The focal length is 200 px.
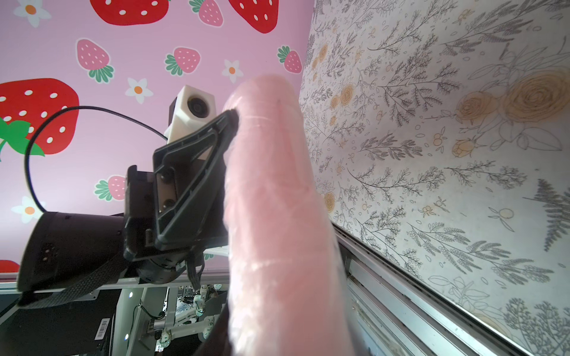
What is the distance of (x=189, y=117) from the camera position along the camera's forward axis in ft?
0.567

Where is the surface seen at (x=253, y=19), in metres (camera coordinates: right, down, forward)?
(-0.083, -0.440, 0.606)

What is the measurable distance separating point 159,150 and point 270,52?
615 millimetres

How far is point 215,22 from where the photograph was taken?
574mm

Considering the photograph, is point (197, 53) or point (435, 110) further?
point (197, 53)

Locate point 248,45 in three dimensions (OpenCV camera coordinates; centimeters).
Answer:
(-10.1, -36.8, 61.1)

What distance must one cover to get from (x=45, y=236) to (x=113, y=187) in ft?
1.633

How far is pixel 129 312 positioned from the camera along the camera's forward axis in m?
0.658

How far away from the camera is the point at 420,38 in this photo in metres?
0.260

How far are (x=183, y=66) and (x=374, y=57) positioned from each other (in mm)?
499

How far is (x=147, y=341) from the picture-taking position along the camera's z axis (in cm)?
67.3

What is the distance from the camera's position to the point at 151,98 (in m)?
0.547

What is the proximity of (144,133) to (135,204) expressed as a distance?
20.94 inches

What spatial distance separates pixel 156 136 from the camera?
0.562 m

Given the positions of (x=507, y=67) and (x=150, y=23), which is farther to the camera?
(x=150, y=23)

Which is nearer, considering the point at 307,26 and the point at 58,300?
the point at 58,300

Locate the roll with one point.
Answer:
[271, 184]

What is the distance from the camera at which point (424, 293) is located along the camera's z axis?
218mm
